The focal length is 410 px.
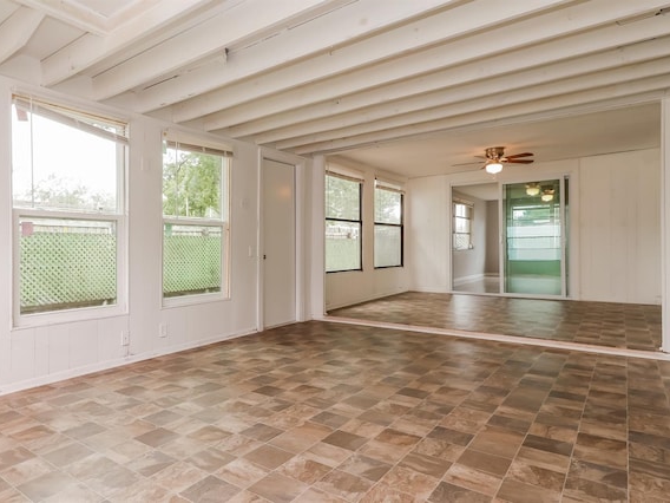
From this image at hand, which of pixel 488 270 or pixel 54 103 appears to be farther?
pixel 488 270

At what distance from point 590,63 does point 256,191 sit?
3733mm

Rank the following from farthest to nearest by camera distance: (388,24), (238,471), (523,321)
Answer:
(523,321) → (388,24) → (238,471)

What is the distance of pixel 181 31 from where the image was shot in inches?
110

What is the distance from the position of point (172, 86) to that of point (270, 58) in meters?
1.12

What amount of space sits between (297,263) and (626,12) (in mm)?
4607

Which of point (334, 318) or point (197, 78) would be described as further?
point (334, 318)

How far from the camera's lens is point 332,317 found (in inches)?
245

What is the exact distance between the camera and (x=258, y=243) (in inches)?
209

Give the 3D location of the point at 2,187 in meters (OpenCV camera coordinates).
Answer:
(-2.46, -0.48, 3.16)

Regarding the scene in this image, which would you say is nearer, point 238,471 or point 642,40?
point 238,471

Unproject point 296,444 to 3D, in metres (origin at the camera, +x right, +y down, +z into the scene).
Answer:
(-0.21, 1.05, 2.26)

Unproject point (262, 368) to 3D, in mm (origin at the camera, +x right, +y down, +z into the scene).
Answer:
(-639, 1042, 3693)

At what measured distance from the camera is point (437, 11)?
2.44 metres

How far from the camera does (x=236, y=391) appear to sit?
123 inches

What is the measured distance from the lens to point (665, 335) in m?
3.82

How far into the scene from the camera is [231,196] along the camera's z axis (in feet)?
16.2

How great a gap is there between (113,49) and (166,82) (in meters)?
0.92

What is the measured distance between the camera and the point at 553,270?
775 centimetres

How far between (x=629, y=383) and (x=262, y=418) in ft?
9.17

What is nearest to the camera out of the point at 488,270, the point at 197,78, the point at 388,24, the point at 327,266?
the point at 388,24

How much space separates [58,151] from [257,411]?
268 centimetres

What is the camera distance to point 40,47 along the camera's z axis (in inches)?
123
